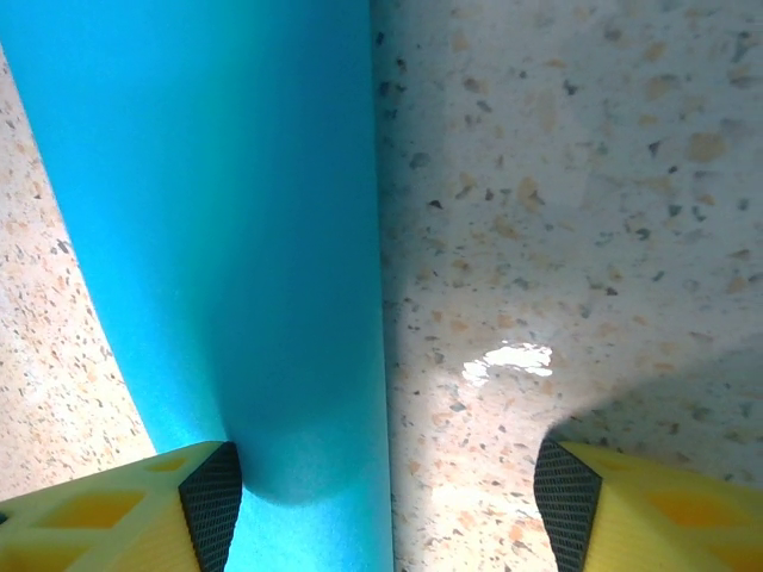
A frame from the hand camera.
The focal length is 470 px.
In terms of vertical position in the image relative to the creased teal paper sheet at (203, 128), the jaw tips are further down.
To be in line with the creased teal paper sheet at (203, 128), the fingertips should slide 2.8 centimeters left.
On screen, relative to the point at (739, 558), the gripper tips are higher.
